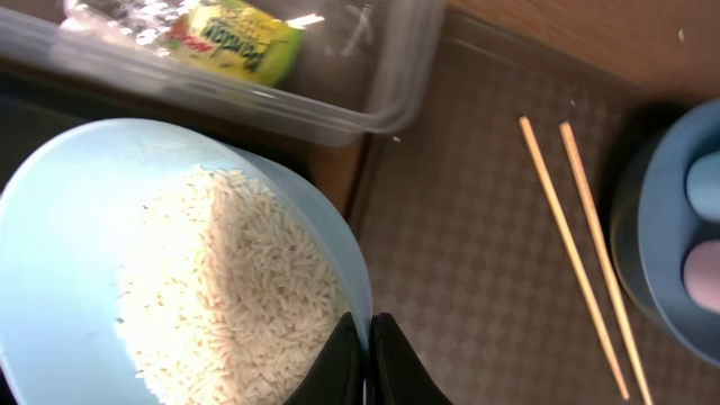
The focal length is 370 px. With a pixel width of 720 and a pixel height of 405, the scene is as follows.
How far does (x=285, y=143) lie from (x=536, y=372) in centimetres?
25.6

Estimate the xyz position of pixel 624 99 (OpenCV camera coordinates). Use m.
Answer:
(0.224, -0.089, 0.310)

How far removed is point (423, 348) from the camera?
26.4cm

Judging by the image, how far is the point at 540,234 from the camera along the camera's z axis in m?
0.29

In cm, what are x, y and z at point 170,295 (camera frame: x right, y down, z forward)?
(-7.4, 3.5, 13.9)

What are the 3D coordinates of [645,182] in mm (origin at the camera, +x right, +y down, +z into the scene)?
(196, -14, 251)

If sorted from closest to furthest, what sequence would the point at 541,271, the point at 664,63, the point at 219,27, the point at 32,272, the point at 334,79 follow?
the point at 32,272, the point at 219,27, the point at 334,79, the point at 541,271, the point at 664,63

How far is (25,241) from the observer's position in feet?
0.38

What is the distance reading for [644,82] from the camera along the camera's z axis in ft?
1.04

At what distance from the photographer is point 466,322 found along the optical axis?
27.1cm

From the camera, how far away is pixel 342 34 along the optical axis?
26.6cm

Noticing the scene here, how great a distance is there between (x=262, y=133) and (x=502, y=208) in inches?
7.33

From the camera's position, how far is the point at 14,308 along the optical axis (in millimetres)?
120

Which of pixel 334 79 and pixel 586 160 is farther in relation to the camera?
pixel 586 160

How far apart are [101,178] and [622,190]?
321 millimetres

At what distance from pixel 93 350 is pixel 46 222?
0.167 ft

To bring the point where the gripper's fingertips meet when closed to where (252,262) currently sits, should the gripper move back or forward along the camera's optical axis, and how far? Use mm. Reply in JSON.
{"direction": "forward", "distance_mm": 42}

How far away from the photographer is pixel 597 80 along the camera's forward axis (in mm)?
306

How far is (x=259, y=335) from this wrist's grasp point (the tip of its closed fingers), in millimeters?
60

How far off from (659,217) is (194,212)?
360mm

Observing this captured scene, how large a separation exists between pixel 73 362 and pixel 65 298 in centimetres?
2.4

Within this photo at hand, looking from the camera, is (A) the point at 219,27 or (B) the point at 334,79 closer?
(A) the point at 219,27

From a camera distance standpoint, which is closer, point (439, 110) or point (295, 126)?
point (295, 126)

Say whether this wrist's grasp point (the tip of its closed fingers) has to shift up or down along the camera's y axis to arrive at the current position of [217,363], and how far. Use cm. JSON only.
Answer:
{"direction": "down", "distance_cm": 2.8}

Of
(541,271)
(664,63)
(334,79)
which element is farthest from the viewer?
(664,63)

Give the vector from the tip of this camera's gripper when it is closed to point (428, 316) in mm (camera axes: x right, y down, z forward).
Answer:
(48, 49, 171)

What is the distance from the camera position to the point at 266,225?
0.14 meters
